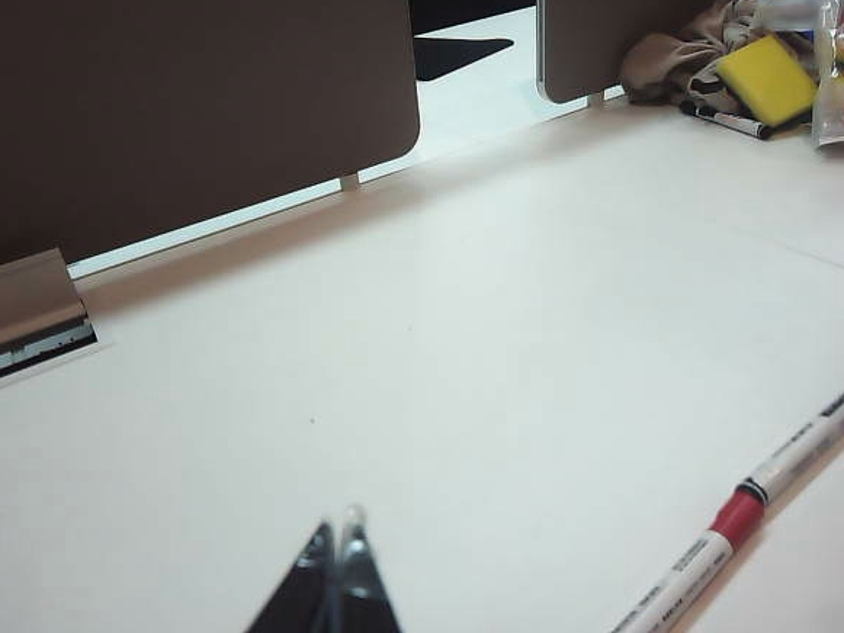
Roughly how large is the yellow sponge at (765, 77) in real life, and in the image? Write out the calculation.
Real size ≈ 10.4 cm
Edges: (741, 48), (796, 115)
Apparent size = √((796 - 741)² + (115 - 48)²) = 87 px
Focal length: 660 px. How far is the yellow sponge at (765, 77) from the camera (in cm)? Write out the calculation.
Depth = focal length · real size / apparent size = 660 · 10.4 / 87 = 78.9 cm
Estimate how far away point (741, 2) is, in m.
0.872
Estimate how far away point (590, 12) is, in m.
0.860
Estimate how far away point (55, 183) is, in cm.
61.0
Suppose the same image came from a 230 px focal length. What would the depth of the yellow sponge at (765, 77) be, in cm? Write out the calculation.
Depth = focal length · real size / apparent size = 230 · 10.4 / 87 = 27.5 cm
